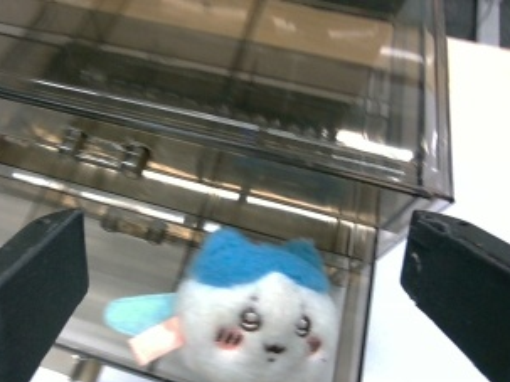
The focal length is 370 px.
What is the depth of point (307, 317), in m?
0.129
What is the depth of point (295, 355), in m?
0.126
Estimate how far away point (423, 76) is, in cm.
13.3
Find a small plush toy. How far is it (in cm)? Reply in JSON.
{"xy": [248, 318], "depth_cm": 12.2}
